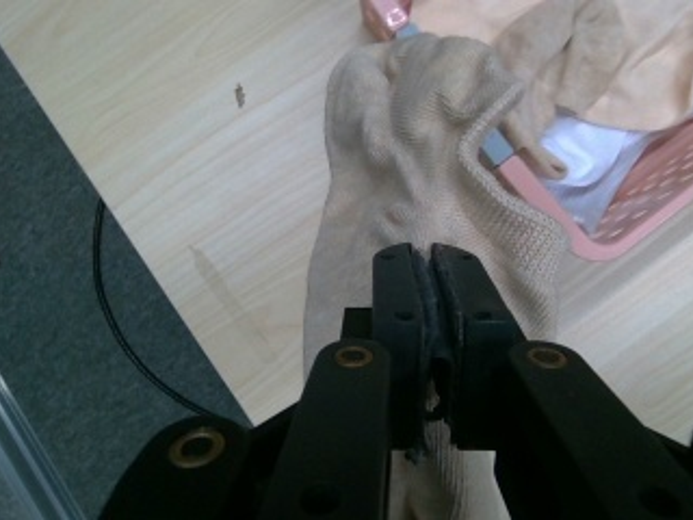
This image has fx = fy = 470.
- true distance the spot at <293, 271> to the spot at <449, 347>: 224 mm.
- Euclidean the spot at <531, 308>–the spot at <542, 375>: 54 mm.
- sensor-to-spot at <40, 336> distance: 970 mm.
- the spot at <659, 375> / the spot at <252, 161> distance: 291 mm.
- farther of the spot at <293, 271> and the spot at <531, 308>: The spot at <293, 271>.
